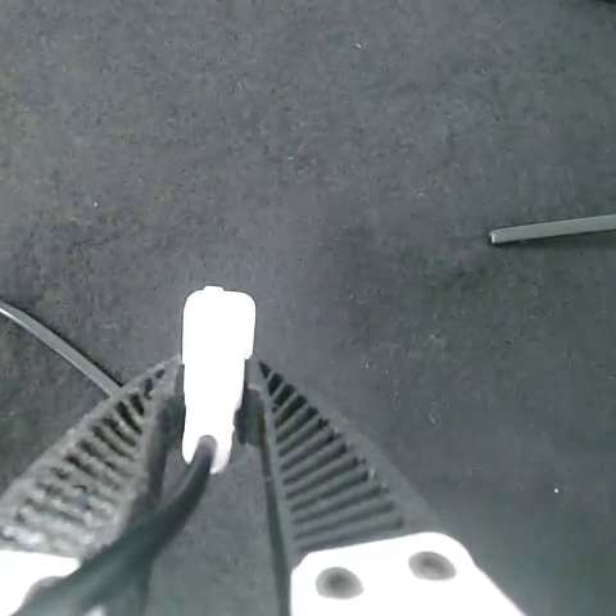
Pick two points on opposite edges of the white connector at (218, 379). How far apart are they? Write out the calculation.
Real span ≈ 1.3 cm
Edges: (184, 378), (243, 381)
Apparent span = √((243 − 184)² + (381 − 378)²) = 59 px
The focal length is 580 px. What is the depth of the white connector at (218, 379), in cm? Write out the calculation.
Depth = focal length × real span / apparent span = 580 × 1.3 / 59 = 12.8 cm
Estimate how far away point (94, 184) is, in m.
0.206
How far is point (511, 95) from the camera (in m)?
0.195
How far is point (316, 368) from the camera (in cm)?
18.8
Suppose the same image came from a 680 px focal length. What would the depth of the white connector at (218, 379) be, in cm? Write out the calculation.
Depth = focal length × real span / apparent span = 680 × 1.3 / 59 = 15.0 cm
